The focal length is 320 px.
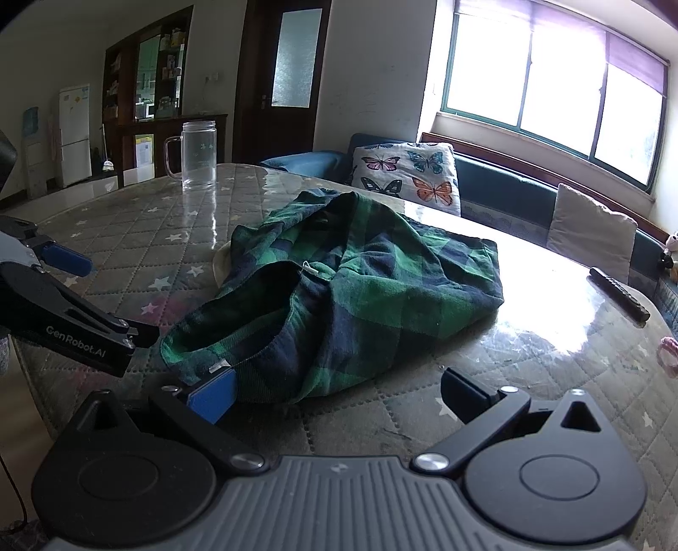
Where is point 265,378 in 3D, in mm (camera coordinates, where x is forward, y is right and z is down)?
(165, -40, 46)

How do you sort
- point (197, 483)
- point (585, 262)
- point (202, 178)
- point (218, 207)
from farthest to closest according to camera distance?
point (585, 262)
point (202, 178)
point (218, 207)
point (197, 483)

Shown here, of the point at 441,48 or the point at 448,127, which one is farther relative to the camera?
the point at 448,127

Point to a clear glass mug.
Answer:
[198, 154]

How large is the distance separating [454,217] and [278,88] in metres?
2.606

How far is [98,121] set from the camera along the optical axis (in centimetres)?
315.9

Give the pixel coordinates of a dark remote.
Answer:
(619, 294)

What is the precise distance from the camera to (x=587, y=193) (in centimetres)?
165.6

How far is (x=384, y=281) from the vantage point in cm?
23.7

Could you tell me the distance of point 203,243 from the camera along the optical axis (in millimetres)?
376

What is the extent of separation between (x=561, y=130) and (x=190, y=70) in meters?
3.478

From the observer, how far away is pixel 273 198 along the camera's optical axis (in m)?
0.553

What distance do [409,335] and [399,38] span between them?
2197 mm

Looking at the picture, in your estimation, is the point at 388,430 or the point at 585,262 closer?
the point at 388,430

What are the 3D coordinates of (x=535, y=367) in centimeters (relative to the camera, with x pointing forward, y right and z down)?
(24.8, 18.4, 6.9)

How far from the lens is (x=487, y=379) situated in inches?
9.14

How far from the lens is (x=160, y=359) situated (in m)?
0.209

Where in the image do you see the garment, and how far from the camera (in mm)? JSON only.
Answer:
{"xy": [360, 288], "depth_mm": 220}

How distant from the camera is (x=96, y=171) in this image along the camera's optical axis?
10.959 feet

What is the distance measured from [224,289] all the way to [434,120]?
2.584 m
